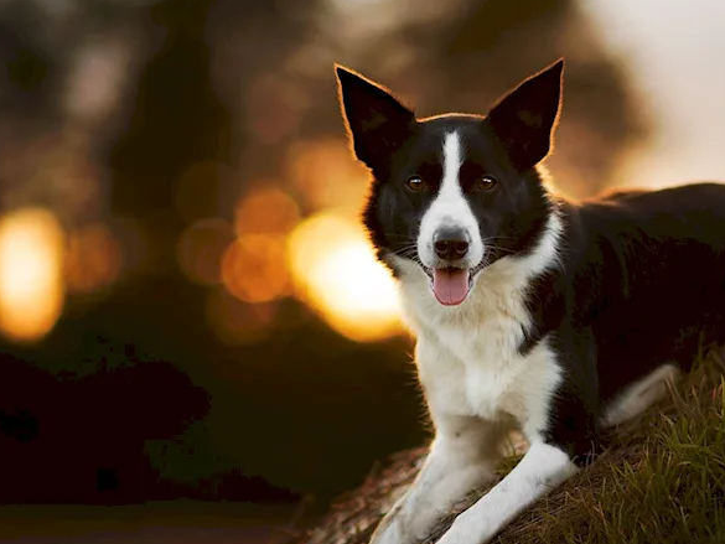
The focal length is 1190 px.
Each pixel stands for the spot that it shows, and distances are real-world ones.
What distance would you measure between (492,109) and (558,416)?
4.42 feet

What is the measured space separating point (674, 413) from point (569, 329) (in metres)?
0.60

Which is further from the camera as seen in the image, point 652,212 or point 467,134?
point 652,212

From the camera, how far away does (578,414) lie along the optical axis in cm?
513

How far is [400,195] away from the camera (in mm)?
4953

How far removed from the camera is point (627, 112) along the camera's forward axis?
580 inches

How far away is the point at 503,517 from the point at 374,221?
1381 millimetres

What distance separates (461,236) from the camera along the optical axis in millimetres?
4551

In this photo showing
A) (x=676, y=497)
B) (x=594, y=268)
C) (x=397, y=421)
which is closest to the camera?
(x=676, y=497)

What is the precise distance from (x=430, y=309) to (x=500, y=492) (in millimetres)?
853

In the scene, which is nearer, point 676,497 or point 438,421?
point 676,497

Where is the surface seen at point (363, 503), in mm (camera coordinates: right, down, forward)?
(8, 1342, 6882)

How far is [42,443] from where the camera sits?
1432cm

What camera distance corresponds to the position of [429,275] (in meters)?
4.99

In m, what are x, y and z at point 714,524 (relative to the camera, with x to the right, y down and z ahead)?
(1.29, 0.92, 4.30)

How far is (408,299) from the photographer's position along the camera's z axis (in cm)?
530

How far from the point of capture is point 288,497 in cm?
1428

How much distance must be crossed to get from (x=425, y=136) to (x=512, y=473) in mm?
1455

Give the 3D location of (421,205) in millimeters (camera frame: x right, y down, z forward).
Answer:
(242, -272, 4822)

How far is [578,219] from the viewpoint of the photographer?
5468 mm

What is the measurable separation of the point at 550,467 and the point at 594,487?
0.67 feet

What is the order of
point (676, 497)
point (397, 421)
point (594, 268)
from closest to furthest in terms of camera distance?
point (676, 497) < point (594, 268) < point (397, 421)
